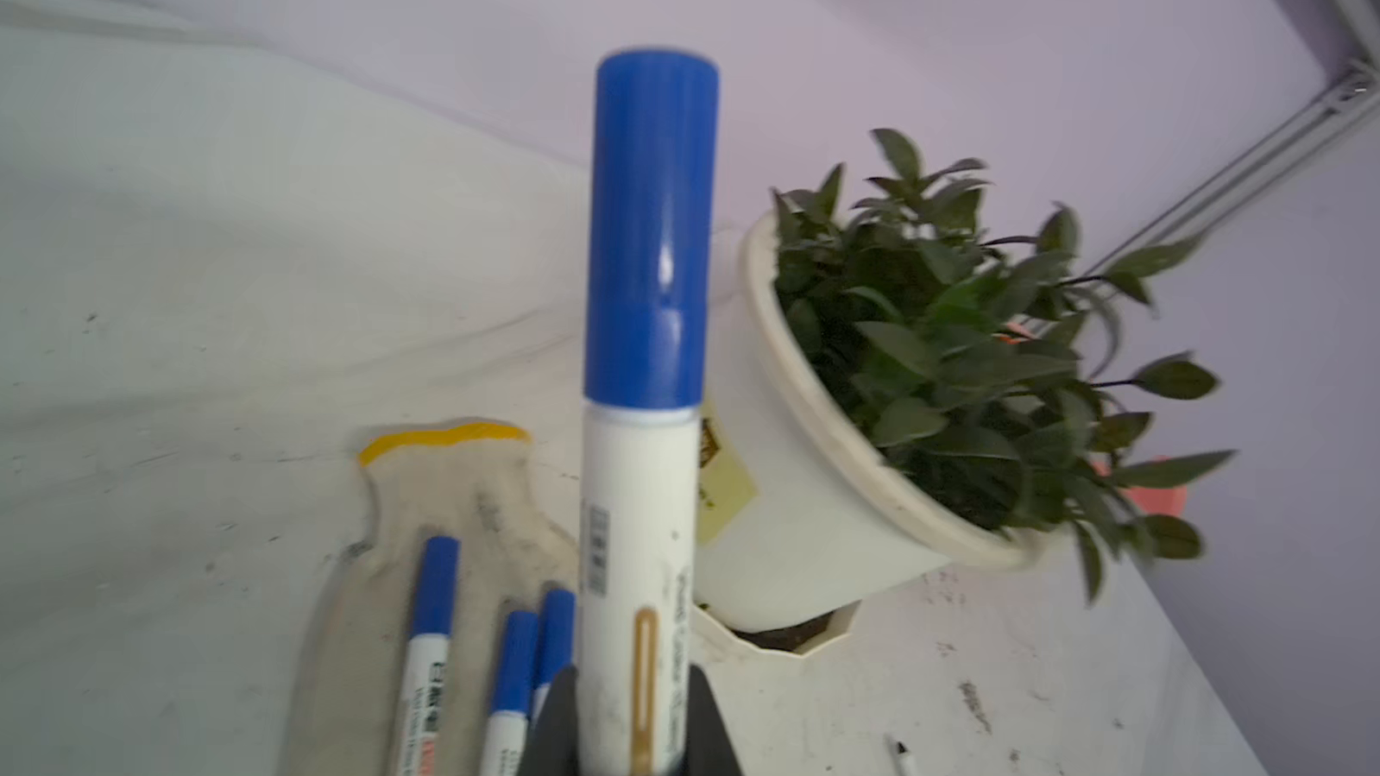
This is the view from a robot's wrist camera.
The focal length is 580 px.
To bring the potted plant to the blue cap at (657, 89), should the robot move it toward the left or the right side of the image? left
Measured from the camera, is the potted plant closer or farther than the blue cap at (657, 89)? farther
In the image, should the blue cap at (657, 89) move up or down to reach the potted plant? down
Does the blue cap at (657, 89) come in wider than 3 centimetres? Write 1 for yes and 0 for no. 0
